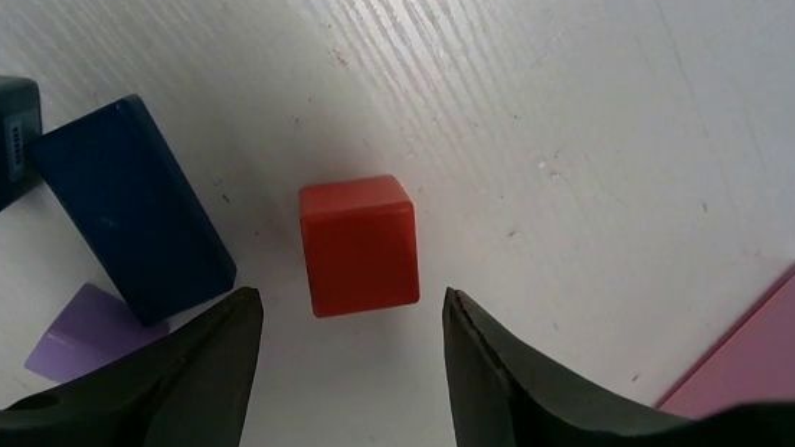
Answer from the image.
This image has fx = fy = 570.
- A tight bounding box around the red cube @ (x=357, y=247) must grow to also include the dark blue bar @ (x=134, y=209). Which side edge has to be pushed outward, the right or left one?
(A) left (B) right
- (A)
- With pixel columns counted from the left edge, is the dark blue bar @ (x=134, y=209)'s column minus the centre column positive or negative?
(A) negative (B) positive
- (A)
